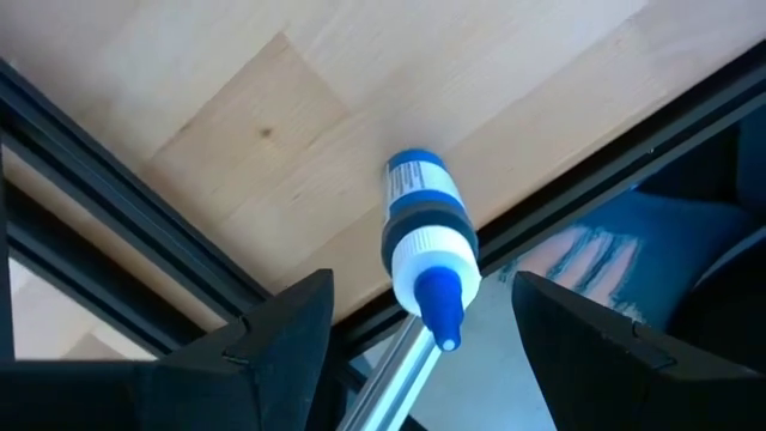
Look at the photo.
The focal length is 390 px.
Input: Check the distance from my fingertips to the white label. I need it in millimeters.
Output: 61mm
Input: How far do I shift left or right to line up with the small blue-capped bottle? I need it in millimeters.
Output: right by 3mm
Input: How far forward along the tool axis does the small blue-capped bottle sit relative to the gripper's fingertips? I need it in millimeters.
Output: 10mm
